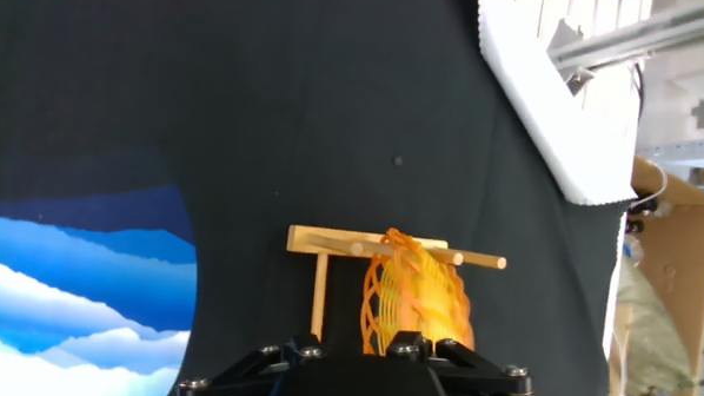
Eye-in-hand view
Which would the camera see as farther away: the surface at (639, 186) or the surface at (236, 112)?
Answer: The surface at (639, 186)
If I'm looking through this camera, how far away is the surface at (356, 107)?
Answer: Roughly 19.0 inches
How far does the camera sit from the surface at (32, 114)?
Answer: Roughly 14.5 inches
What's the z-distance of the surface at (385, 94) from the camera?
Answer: Roughly 19.5 inches
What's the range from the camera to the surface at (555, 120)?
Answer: Roughly 21.8 inches
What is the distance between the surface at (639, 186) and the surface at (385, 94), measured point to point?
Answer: Roughly 57.2 inches
